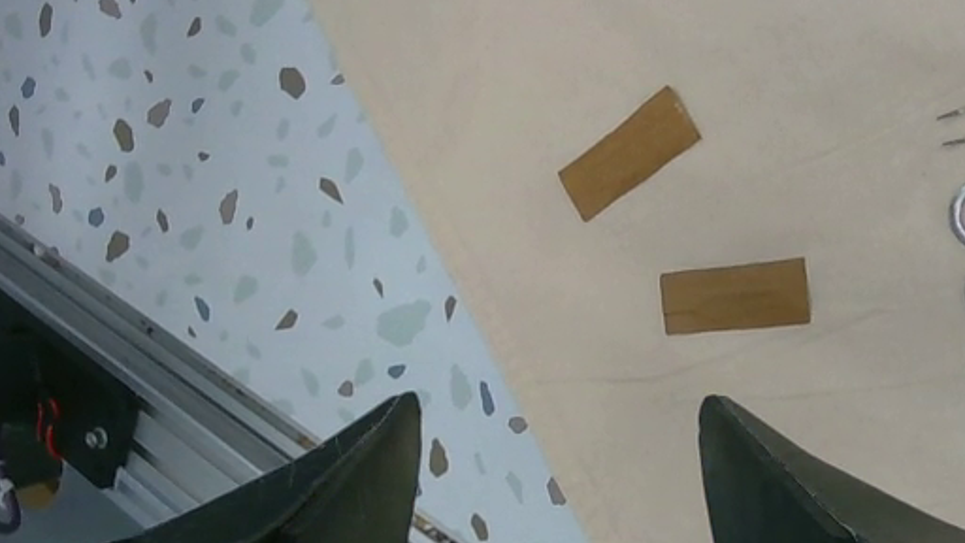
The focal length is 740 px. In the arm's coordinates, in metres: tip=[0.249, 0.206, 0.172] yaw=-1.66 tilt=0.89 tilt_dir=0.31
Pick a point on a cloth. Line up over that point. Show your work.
Cloth: pixel (820, 2)
Where the gripper would land: (735, 341)
Gap right in the picture ≈ 0.030 m
Gap up in the picture ≈ 0.123 m
Picture right, in the arm's axes = (cos(yaw), sin(yaw)) = (cos(-1.66), sin(-1.66)) = (-0.089, -0.996)
Picture up, in the arm's axes = (-sin(yaw), cos(yaw)) = (0.996, -0.089)
Move = gap right · picture right + gap up · picture up = 0.030 · (-0.089, -0.996) + 0.123 · (0.996, -0.089) = (0.120, -0.041) m
Goal = tip + move = (0.249, 0.206) + (0.120, -0.041) = (0.369, 0.165) m
Distance to move = √(0.120² + (-0.041)²) = 0.127 m
Already lined up (within 0.02 m)? 0.127 ≥ 0.02, so no
